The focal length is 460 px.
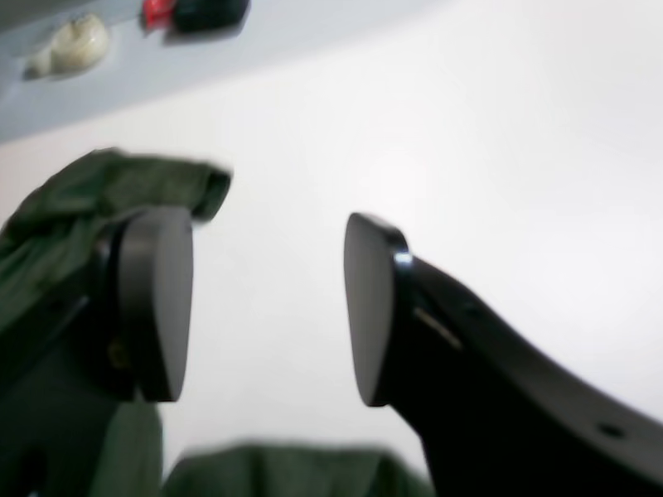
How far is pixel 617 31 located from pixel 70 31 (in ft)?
1.53

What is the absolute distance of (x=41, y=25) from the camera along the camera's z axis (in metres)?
0.48

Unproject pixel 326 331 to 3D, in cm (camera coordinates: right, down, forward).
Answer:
(-0.4, 4.9, 26.9)

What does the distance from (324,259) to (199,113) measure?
0.580ft

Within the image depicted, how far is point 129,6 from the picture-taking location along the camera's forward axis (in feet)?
1.50

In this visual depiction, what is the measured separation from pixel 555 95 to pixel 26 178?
41.9 centimetres

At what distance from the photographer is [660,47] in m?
0.33

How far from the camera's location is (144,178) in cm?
33.3

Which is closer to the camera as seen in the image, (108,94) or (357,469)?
(357,469)

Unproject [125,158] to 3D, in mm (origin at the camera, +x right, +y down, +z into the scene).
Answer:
(-164, -72, 344)

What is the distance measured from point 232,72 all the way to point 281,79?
0.156 ft

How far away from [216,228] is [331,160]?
94mm

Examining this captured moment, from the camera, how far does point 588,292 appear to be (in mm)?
262

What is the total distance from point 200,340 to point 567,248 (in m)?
0.22

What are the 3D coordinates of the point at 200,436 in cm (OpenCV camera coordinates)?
(-7.4, 10.6, 24.5)

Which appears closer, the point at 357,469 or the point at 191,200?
the point at 357,469

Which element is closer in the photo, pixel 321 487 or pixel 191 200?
pixel 321 487

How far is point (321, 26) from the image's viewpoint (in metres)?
0.39

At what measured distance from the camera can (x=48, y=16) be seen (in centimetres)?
48.6

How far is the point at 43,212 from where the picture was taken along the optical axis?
0.32 m

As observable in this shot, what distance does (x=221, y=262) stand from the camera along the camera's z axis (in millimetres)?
299
